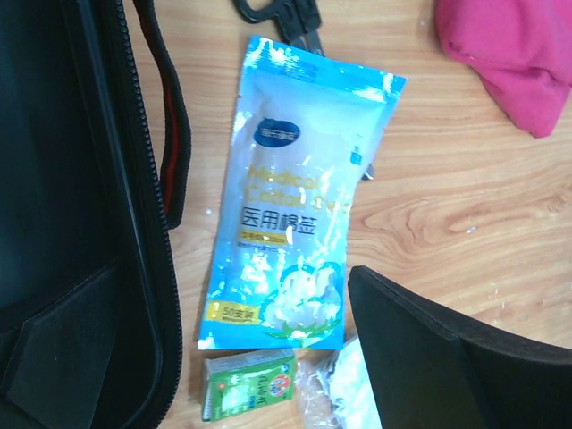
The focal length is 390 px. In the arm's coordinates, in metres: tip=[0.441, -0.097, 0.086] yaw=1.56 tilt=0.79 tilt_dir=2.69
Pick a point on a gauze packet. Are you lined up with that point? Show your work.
Gauze packet: pixel (315, 106)
Where the gripper would land if lowered vertically: (187, 230)
Offset right in the picture ≈ 0.066 m
Offset up in the picture ≈ 0.069 m
Picture right, in the arm's axes = (cos(yaw), sin(yaw)) = (cos(1.56), sin(1.56)) = (0.011, 1.000)
Picture up, in the arm's axes = (-sin(yaw), cos(yaw)) = (-1.000, 0.011)
Move = offset right · picture right + offset up · picture up = 0.066 · (0.011, 1.000) + 0.069 · (-1.000, 0.011) = (-0.068, 0.067) m
New position = tip + move = (0.441, -0.097) + (-0.068, 0.067) = (0.373, -0.030) m
Distance to move = √((-0.068)² + 0.067²) = 0.095 m
Lined up (within 0.02 m)? 0.095 ≥ 0.02, so no
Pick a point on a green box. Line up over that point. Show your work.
Green box: pixel (248, 377)
Where the gripper would land if lowered vertically: (187, 230)
Offset right in the picture ≈ 0.033 m
Offset up in the picture ≈ -0.088 m
Picture right, in the arm's axes = (cos(yaw), sin(yaw)) = (cos(1.56), sin(1.56)) = (0.011, 1.000)
Picture up, in the arm's axes = (-sin(yaw), cos(yaw)) = (-1.000, 0.011)
Move = offset right · picture right + offset up · picture up = 0.033 · (0.011, 1.000) + (-0.088) · (-1.000, 0.011) = (0.088, 0.032) m
New position = tip + move = (0.441, -0.097) + (0.088, 0.032) = (0.529, -0.065) m
Distance to move = √(0.088² + 0.032²) = 0.094 m
Lined up before moving (within 0.02 m)? 0.094 ≥ 0.02, so no
